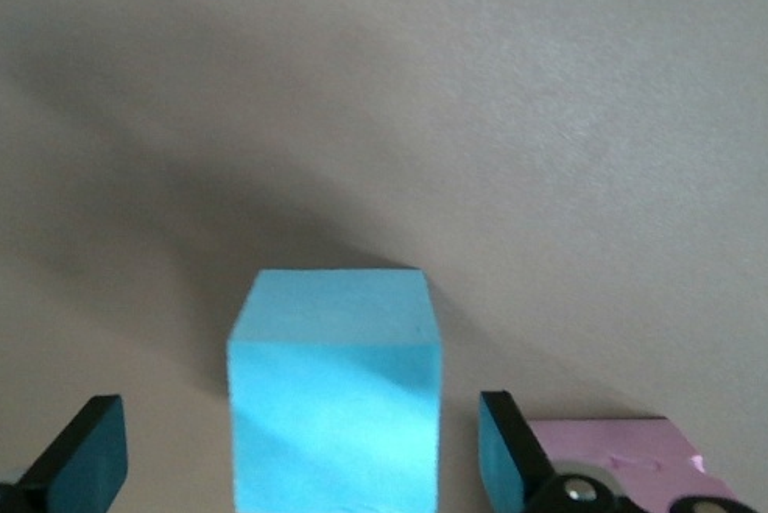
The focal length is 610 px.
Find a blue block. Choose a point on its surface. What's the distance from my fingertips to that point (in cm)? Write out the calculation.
Where the fingertips would meet: at (303, 401), depth ≈ 16.4 cm
Blue block: at (334, 350), depth ≈ 16.9 cm
Forward = object depth − fingertip depth = 16.9 − 16.4 = 0.5 cm
Right of the fingertips ≈ 0.8 cm
Down from the fingertips ≈ -1.3 cm
Total distance = √(forward² + right² + down²) = √(0.5² + 0.8² + (-1.3)²) = 1.6 cm
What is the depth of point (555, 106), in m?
0.210
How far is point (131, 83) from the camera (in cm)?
21.5
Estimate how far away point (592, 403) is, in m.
0.232
